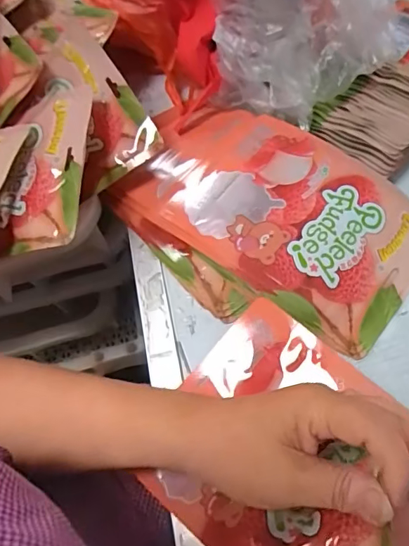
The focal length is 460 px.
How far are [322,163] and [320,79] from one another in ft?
0.273

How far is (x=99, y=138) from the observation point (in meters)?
0.450

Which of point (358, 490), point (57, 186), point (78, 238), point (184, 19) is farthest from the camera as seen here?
point (184, 19)

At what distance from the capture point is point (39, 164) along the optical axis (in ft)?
1.388

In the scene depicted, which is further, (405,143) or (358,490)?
(405,143)

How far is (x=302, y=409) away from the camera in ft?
0.780

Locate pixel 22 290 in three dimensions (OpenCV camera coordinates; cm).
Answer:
(-20.2, 1.9, 57.4)

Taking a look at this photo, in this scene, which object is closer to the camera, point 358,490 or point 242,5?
point 358,490

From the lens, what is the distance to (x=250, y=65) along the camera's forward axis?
42.9 centimetres

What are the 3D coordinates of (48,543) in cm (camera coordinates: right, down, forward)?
(-7.0, 12.6, 23.5)

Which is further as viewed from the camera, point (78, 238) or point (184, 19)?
point (184, 19)

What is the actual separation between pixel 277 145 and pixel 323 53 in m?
0.095

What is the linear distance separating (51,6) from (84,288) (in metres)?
0.330

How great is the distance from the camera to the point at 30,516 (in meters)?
0.242

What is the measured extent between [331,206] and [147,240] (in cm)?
17.5

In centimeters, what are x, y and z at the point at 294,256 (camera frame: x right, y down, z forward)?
(7.9, -1.5, 38.8)

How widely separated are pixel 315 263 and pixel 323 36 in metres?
0.223

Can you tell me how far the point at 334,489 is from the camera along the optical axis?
222 millimetres

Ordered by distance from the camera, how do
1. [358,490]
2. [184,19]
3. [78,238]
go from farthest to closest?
[184,19]
[78,238]
[358,490]

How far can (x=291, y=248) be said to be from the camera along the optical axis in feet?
1.284

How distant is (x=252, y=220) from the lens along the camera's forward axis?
0.411 m

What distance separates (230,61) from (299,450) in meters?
0.372

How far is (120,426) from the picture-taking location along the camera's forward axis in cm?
28.3
